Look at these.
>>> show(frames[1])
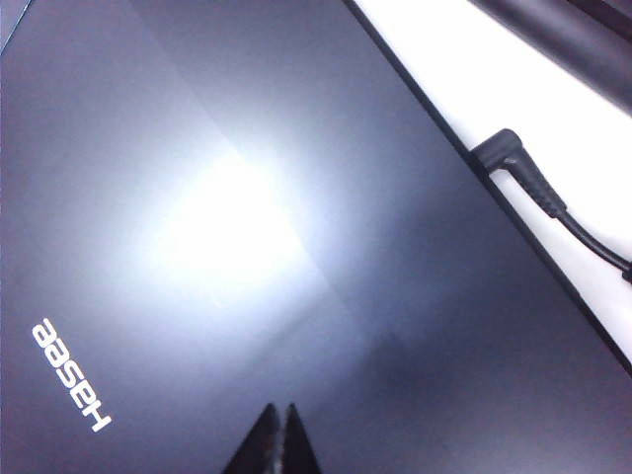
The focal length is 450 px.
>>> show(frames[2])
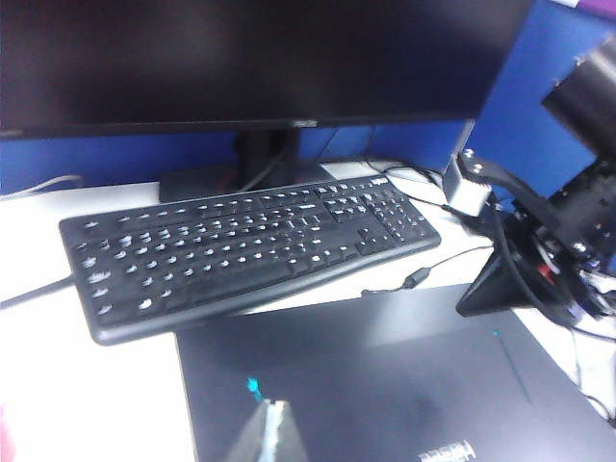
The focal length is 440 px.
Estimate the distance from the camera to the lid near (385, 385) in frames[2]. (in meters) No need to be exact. Around 0.37 metres.
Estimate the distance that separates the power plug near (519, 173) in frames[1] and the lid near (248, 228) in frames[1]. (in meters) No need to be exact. Around 0.10 metres, point to point.
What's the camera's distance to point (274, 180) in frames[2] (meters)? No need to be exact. About 0.60 metres from the camera.
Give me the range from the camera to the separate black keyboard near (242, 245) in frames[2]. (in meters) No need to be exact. About 0.46 metres.
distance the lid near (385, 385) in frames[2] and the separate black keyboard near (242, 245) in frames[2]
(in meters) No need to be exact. Estimated: 0.20 metres.
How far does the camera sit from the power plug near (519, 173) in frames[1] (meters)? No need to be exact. Approximately 0.17 metres.
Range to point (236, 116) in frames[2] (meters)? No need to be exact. Depth: 0.44 metres.
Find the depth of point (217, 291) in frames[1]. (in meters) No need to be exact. I'd say 0.17 metres.
